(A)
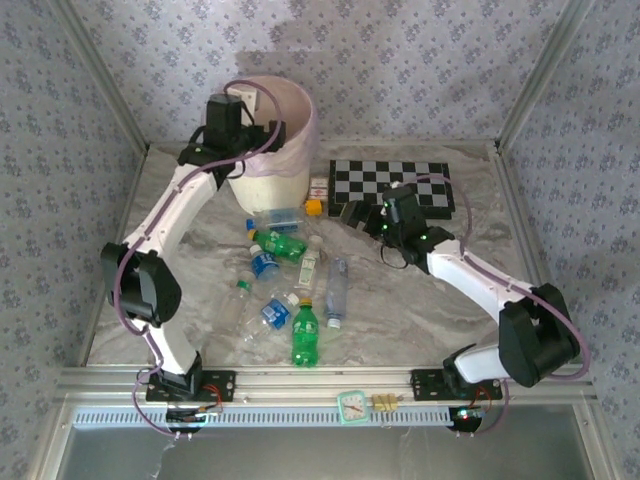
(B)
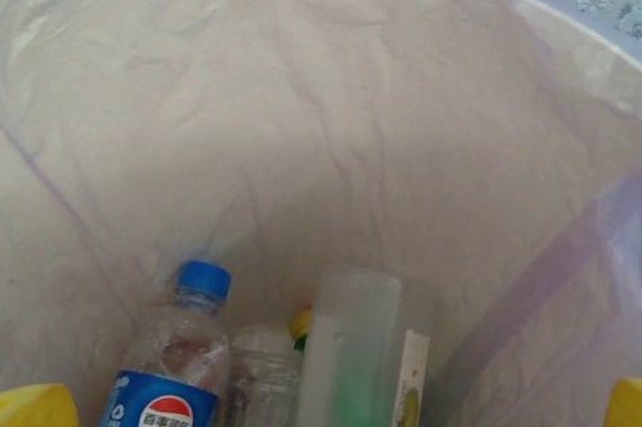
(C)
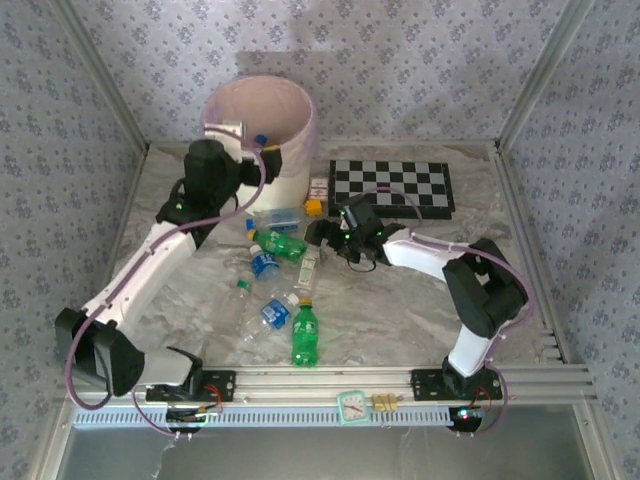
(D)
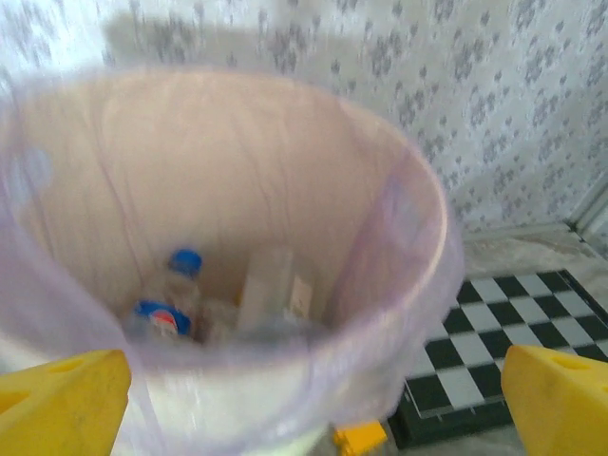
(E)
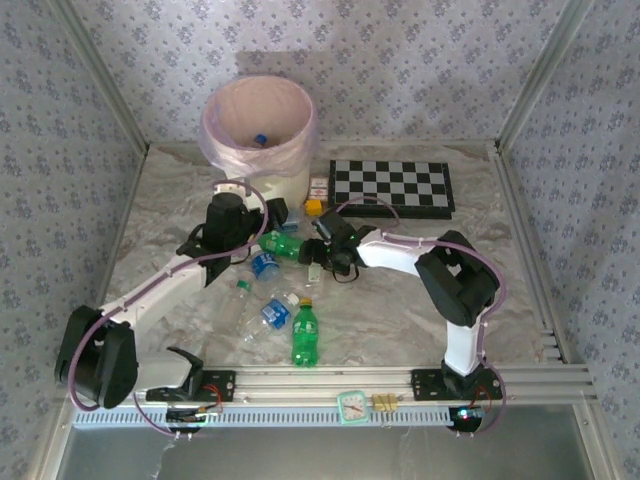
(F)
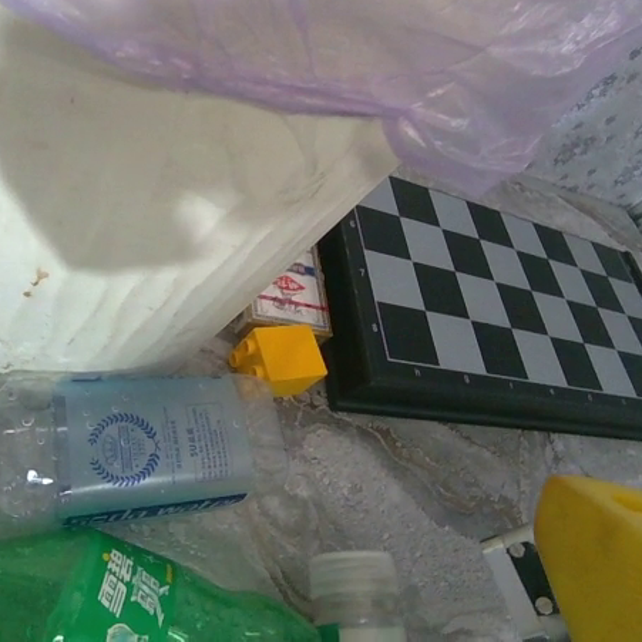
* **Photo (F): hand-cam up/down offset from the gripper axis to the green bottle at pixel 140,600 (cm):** down by 10.2
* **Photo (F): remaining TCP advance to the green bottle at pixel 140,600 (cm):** 5.8
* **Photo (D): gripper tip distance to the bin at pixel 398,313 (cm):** 6.5
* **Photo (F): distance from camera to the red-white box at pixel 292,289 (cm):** 35.1
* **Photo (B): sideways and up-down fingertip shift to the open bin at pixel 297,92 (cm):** left by 1.9 and up by 1.6
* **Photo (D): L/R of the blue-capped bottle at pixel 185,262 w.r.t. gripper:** left
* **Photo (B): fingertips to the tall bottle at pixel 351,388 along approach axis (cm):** 13.6
